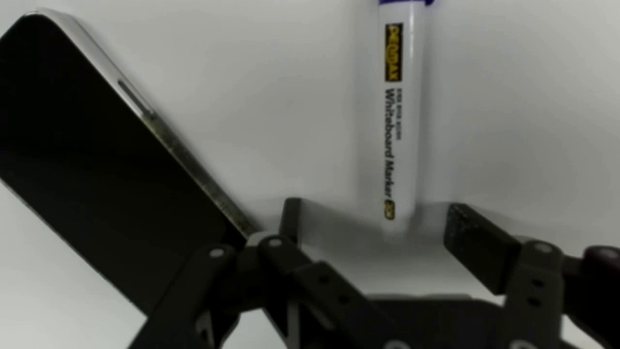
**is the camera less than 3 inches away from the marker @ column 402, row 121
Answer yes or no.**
No.

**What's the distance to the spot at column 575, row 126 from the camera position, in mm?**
It's 143 millimetres away.

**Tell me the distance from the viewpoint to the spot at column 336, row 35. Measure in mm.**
About 135 millimetres from the camera.

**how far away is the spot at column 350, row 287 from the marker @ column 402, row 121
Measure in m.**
Around 0.067 metres, point to point.

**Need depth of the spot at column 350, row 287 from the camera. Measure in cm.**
Roughly 9.1 centimetres from the viewpoint.

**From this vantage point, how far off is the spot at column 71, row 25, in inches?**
Roughly 5.3 inches from the viewpoint.

